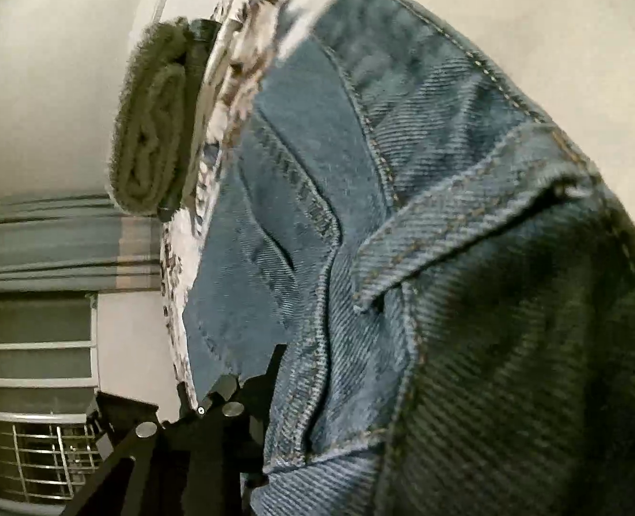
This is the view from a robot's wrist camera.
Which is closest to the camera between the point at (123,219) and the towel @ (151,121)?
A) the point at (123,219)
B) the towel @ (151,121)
B
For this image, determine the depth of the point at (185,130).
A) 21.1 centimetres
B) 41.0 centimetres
B
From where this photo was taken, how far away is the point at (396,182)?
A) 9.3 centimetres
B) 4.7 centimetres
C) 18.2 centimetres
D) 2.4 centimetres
A
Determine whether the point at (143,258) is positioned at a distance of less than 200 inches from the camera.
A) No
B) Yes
B
